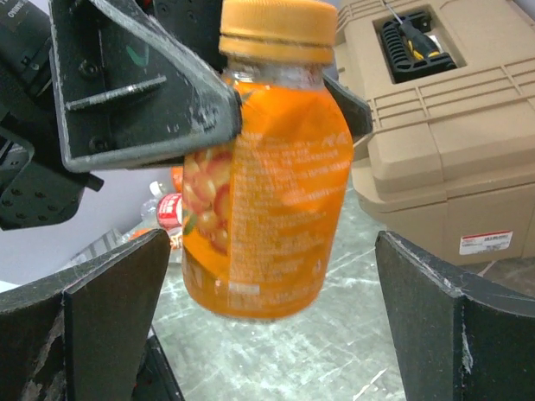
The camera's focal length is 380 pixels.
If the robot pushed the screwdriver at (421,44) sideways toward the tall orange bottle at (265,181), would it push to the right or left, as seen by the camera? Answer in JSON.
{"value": "left"}
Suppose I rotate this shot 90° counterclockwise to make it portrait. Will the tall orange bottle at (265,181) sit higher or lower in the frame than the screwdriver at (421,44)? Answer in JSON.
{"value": "lower"}
